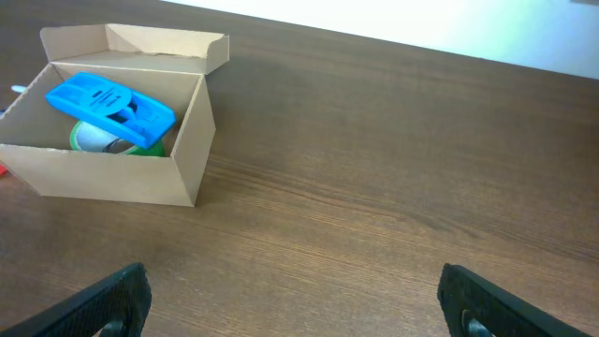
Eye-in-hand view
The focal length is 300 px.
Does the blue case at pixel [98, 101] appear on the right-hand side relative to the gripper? No
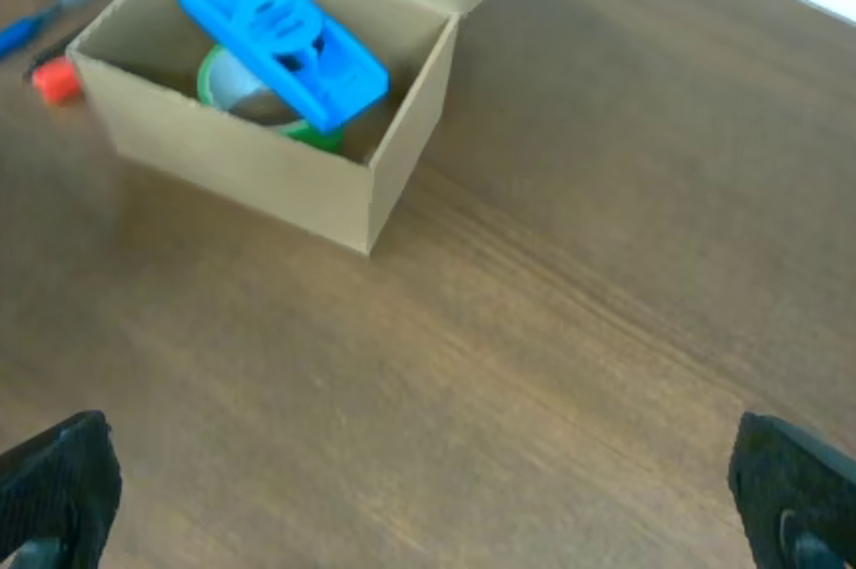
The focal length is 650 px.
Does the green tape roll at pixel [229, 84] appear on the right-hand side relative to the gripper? No
